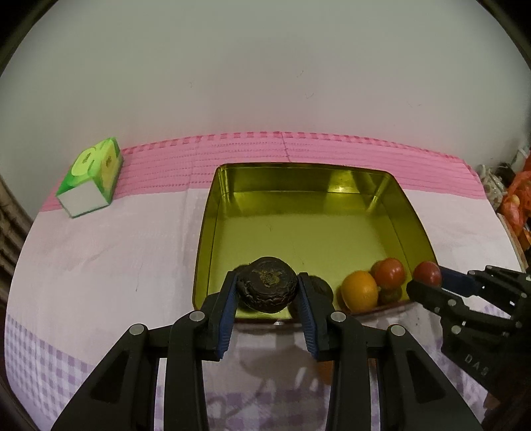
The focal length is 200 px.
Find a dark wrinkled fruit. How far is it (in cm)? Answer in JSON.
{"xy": [266, 284], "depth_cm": 10.4}
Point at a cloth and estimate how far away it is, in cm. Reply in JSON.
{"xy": [146, 243], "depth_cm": 22.1}
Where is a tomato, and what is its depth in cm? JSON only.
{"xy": [390, 273], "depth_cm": 15.8}
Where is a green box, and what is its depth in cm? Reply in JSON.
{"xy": [93, 187], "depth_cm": 22.3}
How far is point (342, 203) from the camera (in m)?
0.270
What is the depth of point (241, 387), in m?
0.136
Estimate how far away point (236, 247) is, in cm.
22.4
